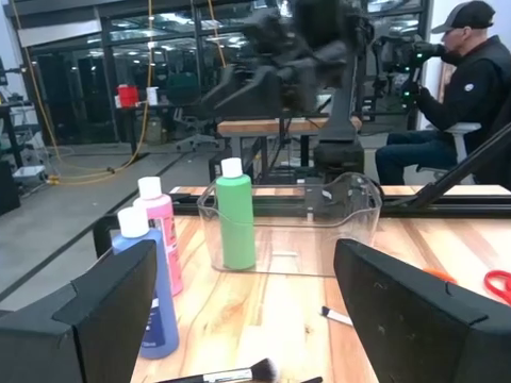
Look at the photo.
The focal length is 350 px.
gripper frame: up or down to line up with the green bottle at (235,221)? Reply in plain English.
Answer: In gripper coordinates, pointing straight at the green bottle at (235,221) requires the gripper to move down.
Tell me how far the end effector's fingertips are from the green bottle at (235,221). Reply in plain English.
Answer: The distance separating the green bottle at (235,221) from the fingertips is 37.6 cm.
